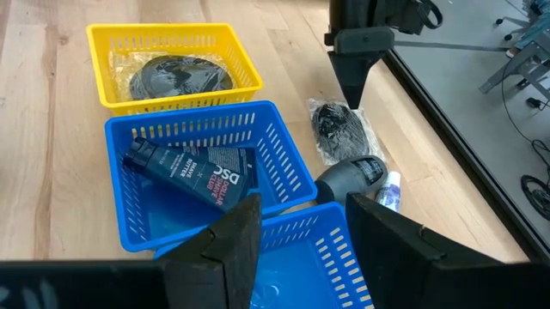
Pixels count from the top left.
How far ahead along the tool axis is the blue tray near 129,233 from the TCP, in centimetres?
The blue tray near 129,233: 5.9 centimetres.
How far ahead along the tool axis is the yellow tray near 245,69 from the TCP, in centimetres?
The yellow tray near 245,69: 23.2 centimetres.
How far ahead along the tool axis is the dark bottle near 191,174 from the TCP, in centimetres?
The dark bottle near 191,174: 11.1 centimetres.
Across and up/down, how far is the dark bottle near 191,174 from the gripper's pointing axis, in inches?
Shift 3.1 inches left and 1.5 inches down.
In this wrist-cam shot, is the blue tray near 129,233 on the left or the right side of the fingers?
From what I can see, left.
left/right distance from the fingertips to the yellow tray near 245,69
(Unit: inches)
It comes to 1.8 inches left.
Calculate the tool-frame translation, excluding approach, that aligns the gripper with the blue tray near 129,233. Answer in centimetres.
Move the gripper 10.9 centimetres left and 5.7 centimetres down.
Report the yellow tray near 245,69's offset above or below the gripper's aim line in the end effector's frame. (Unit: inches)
It's 1.5 inches up.
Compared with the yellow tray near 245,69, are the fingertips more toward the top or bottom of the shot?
The fingertips are nearer the bottom of the shot than the yellow tray near 245,69.
